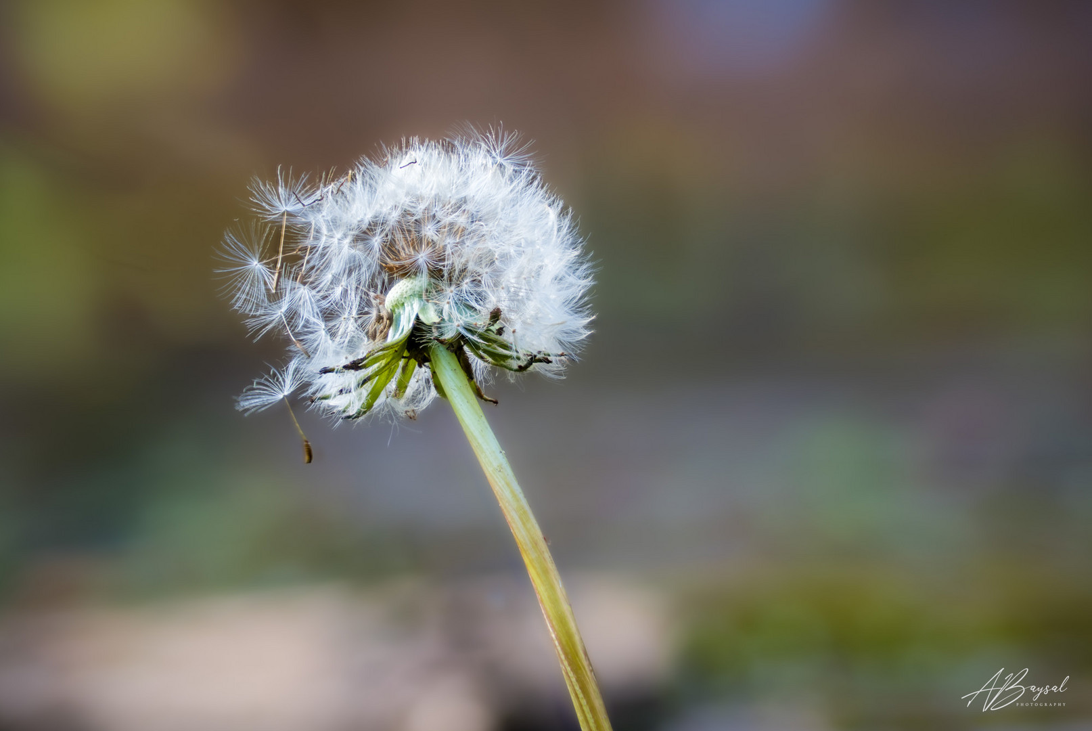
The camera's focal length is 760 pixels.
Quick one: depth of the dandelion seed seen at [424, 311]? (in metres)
Around 0.076 metres
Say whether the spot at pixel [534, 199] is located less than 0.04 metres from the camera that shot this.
No
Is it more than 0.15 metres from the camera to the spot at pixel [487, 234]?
No
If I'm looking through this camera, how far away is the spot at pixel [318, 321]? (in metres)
Around 0.084 metres
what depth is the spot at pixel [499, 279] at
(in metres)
Around 0.082 metres
